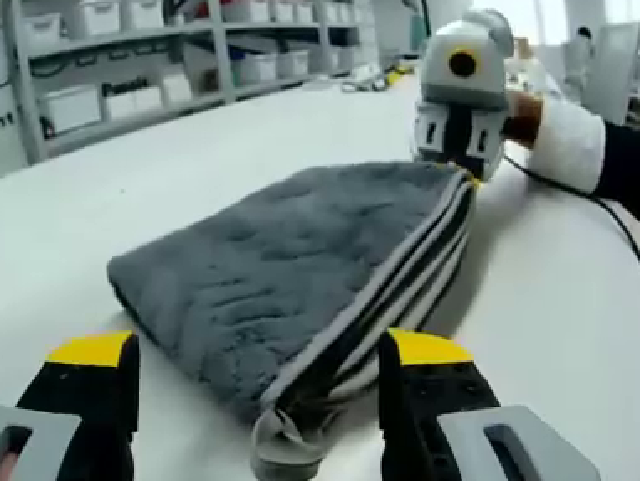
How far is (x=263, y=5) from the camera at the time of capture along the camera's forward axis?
2.669m

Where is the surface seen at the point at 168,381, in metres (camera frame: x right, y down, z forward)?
(-0.077, 0.079, 0.170)

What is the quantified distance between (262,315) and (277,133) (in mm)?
595

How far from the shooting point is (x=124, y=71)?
234.7cm

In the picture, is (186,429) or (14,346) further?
(14,346)

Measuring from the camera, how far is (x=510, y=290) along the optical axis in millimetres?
210

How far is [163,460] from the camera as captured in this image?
4.99 inches

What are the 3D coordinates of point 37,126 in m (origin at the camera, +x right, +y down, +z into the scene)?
(-1.558, -0.584, 1.443)

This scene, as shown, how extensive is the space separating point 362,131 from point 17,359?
2.022 ft

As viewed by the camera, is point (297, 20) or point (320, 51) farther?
point (320, 51)

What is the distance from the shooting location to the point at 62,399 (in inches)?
2.57

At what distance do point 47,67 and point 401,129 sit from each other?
8.580 ft

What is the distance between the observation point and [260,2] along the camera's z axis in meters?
2.630

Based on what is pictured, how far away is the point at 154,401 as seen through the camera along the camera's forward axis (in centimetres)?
15.7

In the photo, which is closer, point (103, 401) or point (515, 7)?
point (103, 401)

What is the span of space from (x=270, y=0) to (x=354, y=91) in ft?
7.594

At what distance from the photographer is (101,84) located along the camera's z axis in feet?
7.263

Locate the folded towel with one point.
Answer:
(278, 263)
